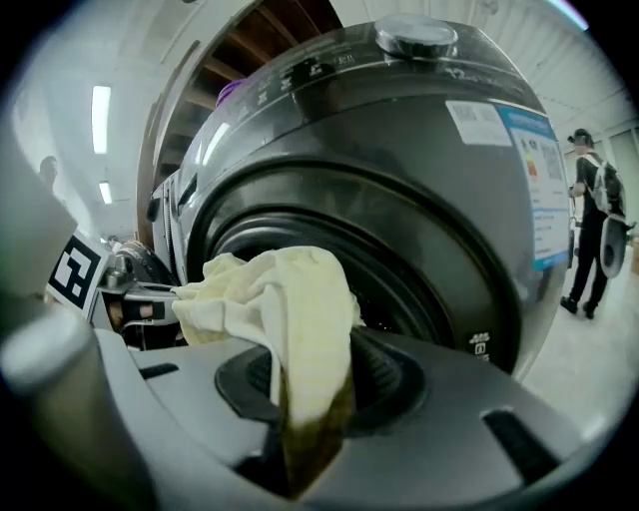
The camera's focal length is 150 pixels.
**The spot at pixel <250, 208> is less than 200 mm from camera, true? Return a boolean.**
true

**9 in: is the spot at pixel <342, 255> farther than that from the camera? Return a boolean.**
false

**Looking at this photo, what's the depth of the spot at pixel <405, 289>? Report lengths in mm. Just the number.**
103

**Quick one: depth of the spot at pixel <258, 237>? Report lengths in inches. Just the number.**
5.1

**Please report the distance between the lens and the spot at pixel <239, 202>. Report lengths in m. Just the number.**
0.137

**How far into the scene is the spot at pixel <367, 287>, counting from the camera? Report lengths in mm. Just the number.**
108

